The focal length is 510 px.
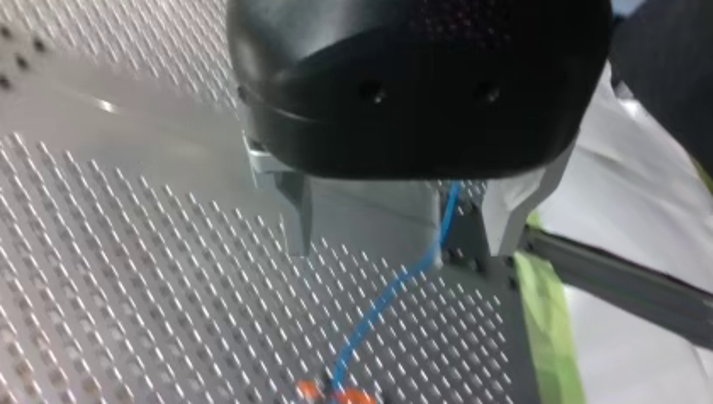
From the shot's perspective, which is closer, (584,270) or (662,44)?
(584,270)

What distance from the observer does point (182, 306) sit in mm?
380

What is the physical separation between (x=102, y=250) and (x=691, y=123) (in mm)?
962

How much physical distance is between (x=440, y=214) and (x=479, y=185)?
0.292 feet

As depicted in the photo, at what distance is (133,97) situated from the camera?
1.624 feet

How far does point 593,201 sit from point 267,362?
20.00 inches

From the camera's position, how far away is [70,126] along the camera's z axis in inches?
17.58

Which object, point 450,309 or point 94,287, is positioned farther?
point 450,309

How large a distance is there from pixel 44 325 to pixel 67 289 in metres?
0.03

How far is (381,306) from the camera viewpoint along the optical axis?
1.463 feet

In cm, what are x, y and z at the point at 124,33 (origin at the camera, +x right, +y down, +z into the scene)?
(-24.1, -17.6, 54.8)

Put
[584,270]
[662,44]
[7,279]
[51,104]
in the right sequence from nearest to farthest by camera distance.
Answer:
1. [7,279]
2. [51,104]
3. [584,270]
4. [662,44]

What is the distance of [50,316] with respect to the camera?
342 mm

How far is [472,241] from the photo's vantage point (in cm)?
53.8

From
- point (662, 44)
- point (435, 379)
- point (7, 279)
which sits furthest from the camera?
point (662, 44)

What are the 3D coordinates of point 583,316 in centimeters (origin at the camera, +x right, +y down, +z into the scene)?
(23.2, 11.8, 52.5)

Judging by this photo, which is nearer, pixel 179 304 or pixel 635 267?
pixel 179 304

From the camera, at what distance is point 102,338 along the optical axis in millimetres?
345

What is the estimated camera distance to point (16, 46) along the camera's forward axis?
18.91 inches

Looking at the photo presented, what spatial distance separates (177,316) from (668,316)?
0.55 m

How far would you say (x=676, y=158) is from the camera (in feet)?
2.91

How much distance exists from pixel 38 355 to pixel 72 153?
0.575ft

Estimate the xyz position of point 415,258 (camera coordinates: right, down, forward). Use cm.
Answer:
(5.7, 5.5, 49.7)
